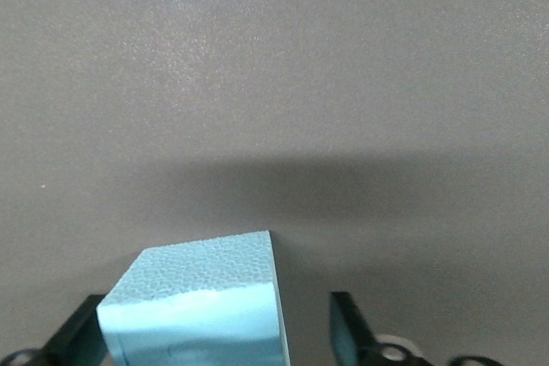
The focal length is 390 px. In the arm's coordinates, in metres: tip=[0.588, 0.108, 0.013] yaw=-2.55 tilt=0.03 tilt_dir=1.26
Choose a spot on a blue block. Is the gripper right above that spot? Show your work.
Blue block: at (190, 319)
Spot straight below the gripper: (221, 319)
Offset right in the image ≈ -0.005 m
Offset up in the image ≈ 0.024 m
Image right, in the arm's axes = (cos(yaw), sin(yaw)) = (cos(-2.55), sin(-2.55)) = (-0.830, -0.558)
Image up, in the arm's axes = (-sin(yaw), cos(yaw)) = (0.558, -0.830)
Move = offset right * image right + offset up * image up = -0.005 * (-0.830, -0.558) + 0.024 * (0.558, -0.830) = (0.018, -0.017) m
New position = tip + move = (0.588, 0.108) + (0.018, -0.017) = (0.606, 0.091) m
Length of the move = sqrt(0.018^2 + (-0.017)^2) = 0.025 m
Lined up (within 0.02 m)? 0.025 >= 0.02, so no
